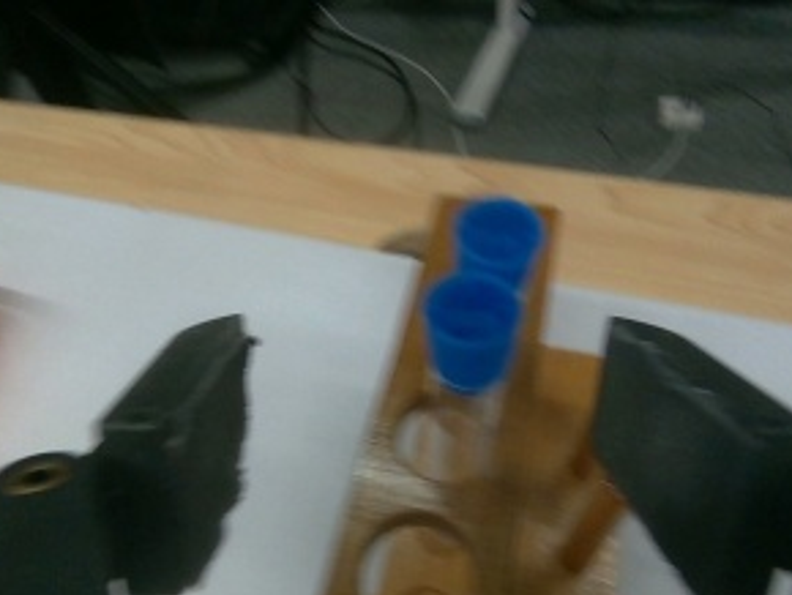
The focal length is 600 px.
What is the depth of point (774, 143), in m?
1.191
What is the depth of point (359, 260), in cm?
27.8
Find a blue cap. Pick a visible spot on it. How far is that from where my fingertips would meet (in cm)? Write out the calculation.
Where the fingertips would meet: at (408, 361), depth ≈ 11.2 cm
Blue cap: at (471, 307), depth ≈ 10.1 cm
Forward = object depth - fingertip depth = 10.1 - 11.2 = -1.1 cm
Right of the fingertips ≈ 1.0 cm
Down from the fingertips ≈ -1.0 cm
Total distance = √(forward² + right² + down²) = √((-1.1)² + 1.0² + (-1.0)²) = 1.8 cm
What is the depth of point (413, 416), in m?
0.134
